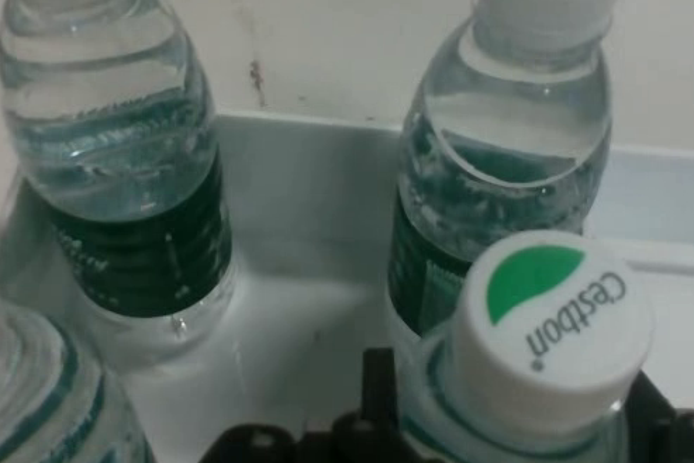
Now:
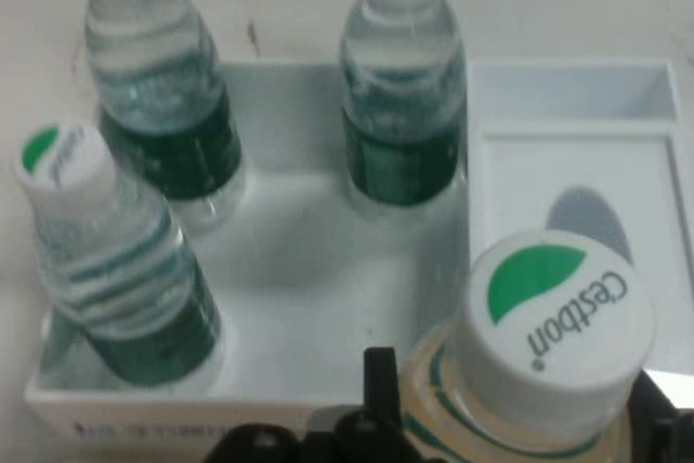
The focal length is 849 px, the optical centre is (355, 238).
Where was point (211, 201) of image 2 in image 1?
[182, 316]
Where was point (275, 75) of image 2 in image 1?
[293, 139]
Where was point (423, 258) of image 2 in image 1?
hidden
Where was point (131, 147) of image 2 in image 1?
[64, 235]
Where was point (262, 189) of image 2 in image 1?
[258, 298]
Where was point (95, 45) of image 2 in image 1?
[10, 75]
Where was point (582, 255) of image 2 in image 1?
moved
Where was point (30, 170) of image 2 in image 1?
out of view
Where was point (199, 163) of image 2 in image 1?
[167, 266]
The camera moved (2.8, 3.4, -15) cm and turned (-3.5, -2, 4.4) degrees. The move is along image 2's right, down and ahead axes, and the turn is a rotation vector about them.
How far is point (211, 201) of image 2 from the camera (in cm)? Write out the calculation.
Match in image 1: (182, 316)
Lens distortion: small
Corrected for the turn = (182, 316) rotated by (3.5, 2, -4.4) degrees = (218, 275)
Shift in y = 275 − 201 = 74 px
Pixels from centre = 275 − 238 = 37 px
Depth = (focal length × move down − pixels from centre × move ahead) ÷ shift = (849 × 3.4 − 37 × (-15)) ÷ 74 = (2886.6 − (-555)) ÷ 74 = 3441.6 ÷ 74 = 46.5 cm
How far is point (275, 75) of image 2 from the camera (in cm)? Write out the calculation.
Match in image 1: (293, 139)
Lens distortion: small
Corrected for the turn = (293, 139) rotated by (3.5, 2, -4.4) degrees = (313, 90)
Shift in x = 313 − 275 = 38 px
Pixels from centre = 313 − 355 = -42 px
Depth = (focal length × move right − pixels from centre × move ahead) ÷ shift = (849 × 2.8 − (-42) × (-15)) ÷ 38 = (2377.2 − 630) ÷ 38 = 1747.2 ÷ 38 = 46.0 cm
